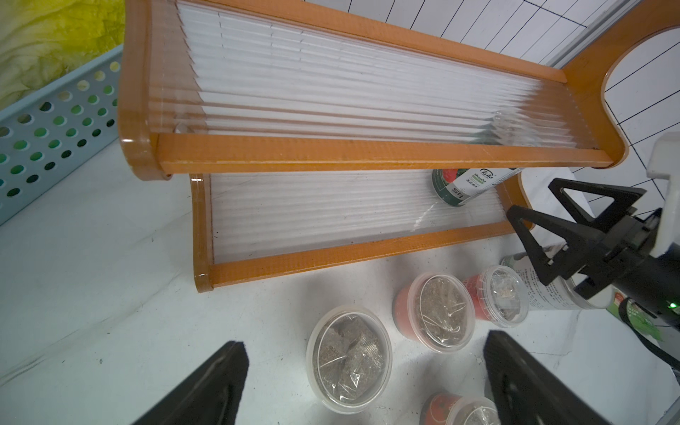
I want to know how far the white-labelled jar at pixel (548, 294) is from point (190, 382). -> About 0.394m.
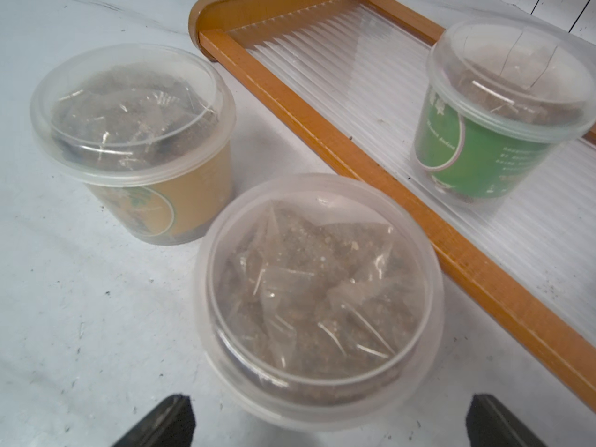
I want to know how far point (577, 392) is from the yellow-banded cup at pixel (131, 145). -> About 0.212m.
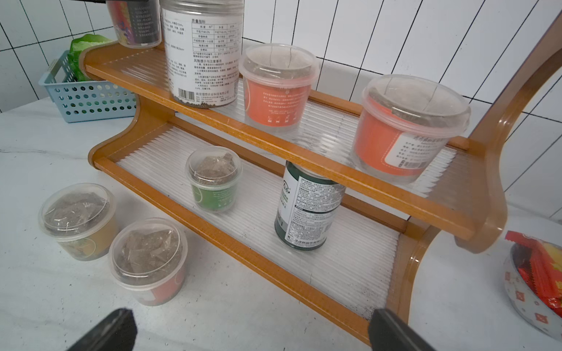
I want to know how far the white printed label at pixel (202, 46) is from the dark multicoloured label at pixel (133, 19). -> About 0.126m.
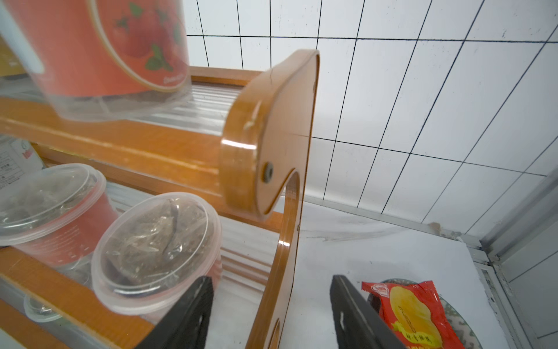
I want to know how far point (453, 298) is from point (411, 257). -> About 0.069m.
